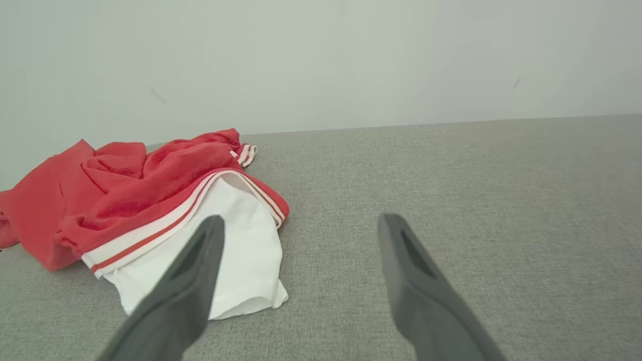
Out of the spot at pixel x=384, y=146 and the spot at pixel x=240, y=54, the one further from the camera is the spot at pixel x=240, y=54.
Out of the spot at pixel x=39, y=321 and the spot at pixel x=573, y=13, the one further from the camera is the spot at pixel x=573, y=13.
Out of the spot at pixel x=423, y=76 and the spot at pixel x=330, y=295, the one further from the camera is the spot at pixel x=423, y=76.
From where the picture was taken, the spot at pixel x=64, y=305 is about 254 mm away.
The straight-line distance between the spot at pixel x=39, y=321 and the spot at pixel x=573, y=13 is 741 mm.
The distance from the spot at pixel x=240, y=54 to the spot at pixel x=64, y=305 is 473 mm.
